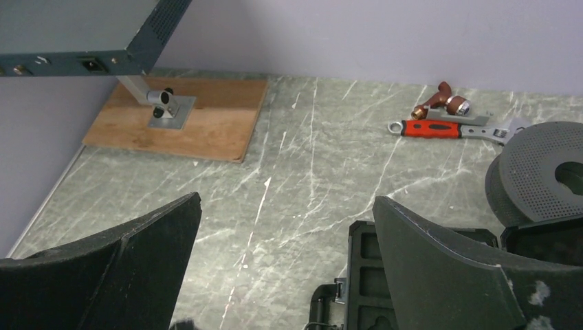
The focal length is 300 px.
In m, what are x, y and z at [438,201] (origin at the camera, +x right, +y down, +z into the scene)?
(0.246, 0.066, 0.514)

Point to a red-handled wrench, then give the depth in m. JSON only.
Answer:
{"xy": [441, 128], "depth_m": 0.564}

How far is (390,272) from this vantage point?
0.123m

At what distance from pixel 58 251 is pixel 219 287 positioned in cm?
48.2

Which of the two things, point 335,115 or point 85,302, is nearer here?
point 85,302

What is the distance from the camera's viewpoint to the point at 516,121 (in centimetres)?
54.5

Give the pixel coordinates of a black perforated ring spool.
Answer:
(544, 171)

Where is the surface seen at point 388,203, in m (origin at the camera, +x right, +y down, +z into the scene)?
(0.040, 0.017, 0.130)

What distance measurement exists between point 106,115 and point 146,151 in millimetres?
181

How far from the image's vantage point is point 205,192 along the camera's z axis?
2.015 feet

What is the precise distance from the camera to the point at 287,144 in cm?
63.1

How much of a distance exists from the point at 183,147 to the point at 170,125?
0.079 m

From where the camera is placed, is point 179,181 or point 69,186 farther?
point 69,186

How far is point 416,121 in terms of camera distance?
58.2 centimetres

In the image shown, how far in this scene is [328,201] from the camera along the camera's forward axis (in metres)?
0.553

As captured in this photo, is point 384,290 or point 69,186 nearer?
point 384,290

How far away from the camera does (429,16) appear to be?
1.666ft

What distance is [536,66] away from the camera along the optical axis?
533 millimetres

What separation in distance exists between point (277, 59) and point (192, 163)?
30.7 cm
